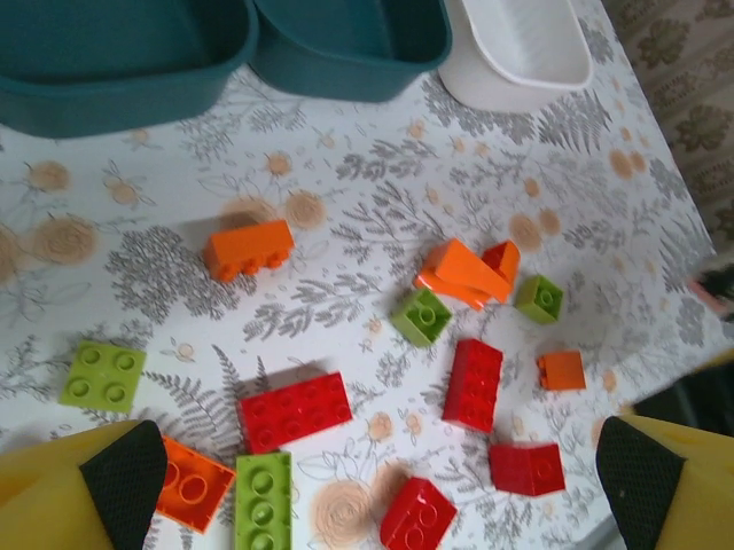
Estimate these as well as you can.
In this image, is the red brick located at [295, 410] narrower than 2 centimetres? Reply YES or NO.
NO
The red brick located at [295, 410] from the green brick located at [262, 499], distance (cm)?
5 centimetres
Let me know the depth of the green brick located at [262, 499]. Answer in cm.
25 centimetres
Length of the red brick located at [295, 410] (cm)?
6 centimetres
